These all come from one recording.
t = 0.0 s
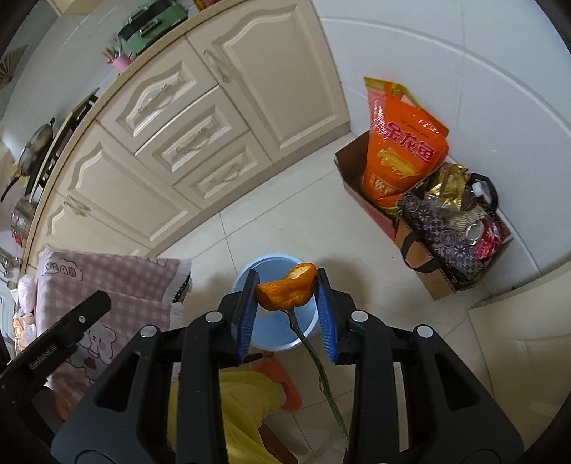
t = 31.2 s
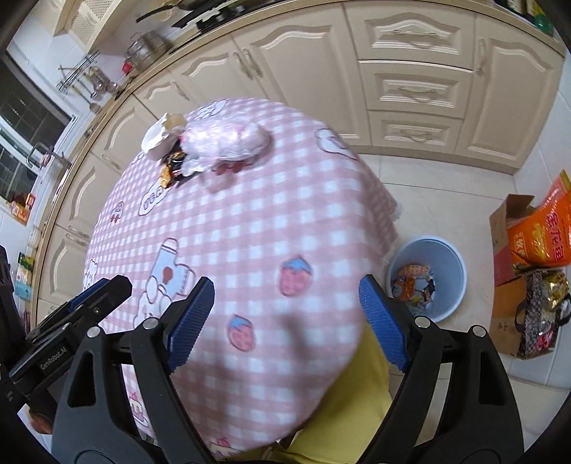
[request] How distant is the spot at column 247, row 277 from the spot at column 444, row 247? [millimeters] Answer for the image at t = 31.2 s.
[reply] Somewhere around 590 mm.
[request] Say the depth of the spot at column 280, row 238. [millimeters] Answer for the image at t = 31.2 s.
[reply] It's roughly 186 mm from the lens.
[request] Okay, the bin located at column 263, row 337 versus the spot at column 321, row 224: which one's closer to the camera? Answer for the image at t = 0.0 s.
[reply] Closer: the bin located at column 263, row 337
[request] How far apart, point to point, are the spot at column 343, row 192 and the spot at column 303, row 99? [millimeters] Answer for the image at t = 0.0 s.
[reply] I'd say 411 mm.
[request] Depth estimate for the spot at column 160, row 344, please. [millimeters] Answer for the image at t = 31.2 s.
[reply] 62 mm.
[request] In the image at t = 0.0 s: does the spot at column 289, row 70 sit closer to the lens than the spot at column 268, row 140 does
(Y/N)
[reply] Y
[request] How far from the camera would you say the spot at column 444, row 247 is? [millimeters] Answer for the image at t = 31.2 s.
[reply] About 513 mm from the camera.
